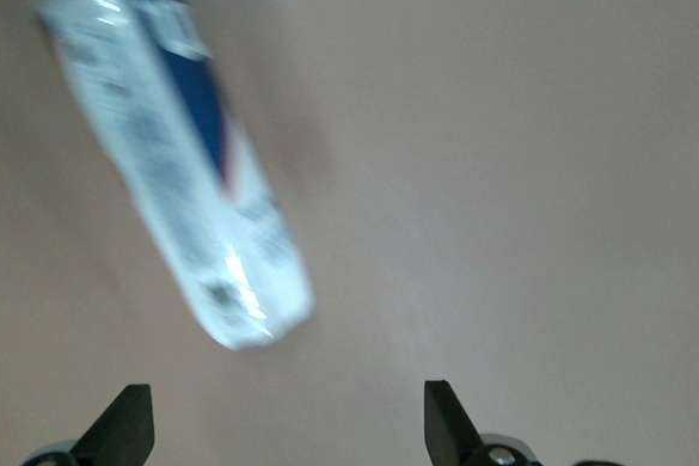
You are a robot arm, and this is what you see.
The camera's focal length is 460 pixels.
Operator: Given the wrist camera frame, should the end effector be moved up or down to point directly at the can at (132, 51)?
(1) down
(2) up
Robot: (2) up
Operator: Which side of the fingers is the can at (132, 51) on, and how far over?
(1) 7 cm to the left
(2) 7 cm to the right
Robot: (1) 7 cm to the left
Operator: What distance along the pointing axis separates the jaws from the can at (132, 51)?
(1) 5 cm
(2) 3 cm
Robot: (1) 5 cm
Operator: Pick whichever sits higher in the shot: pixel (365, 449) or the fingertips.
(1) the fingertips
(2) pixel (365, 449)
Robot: (1) the fingertips
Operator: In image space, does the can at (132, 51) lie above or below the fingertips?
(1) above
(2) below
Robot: (1) above
